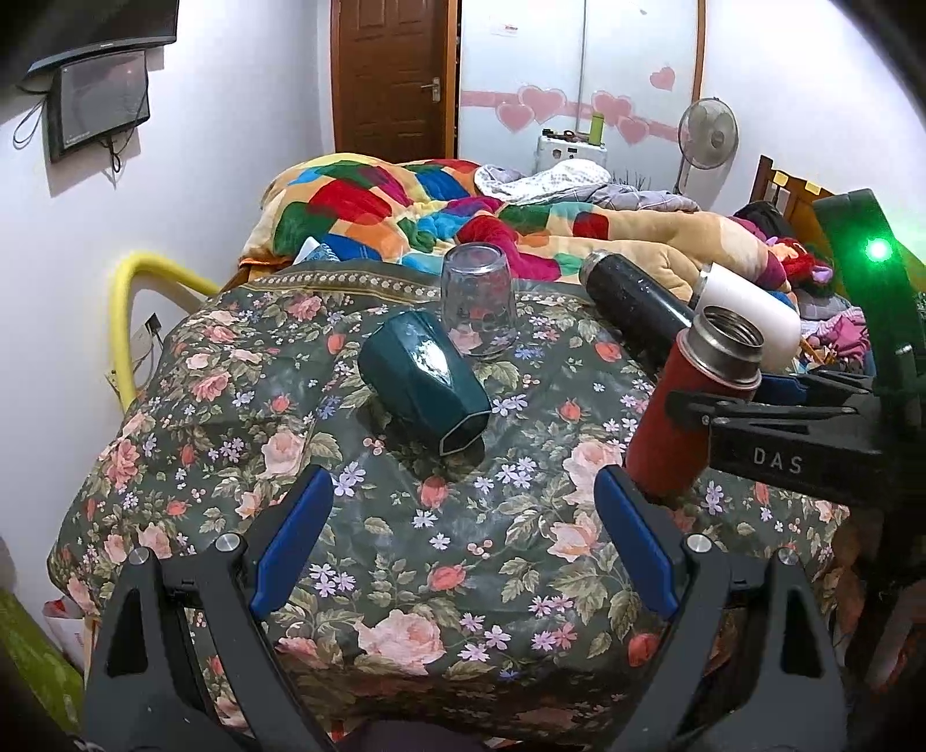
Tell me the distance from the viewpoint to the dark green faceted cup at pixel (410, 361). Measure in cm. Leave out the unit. 22.4
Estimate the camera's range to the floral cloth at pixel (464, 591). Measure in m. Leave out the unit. 0.176
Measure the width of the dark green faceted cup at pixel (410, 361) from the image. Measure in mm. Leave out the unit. 61
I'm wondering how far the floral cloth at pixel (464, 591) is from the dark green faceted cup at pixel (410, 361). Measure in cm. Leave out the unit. 14.5
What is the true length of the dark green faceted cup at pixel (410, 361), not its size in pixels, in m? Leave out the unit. 0.100
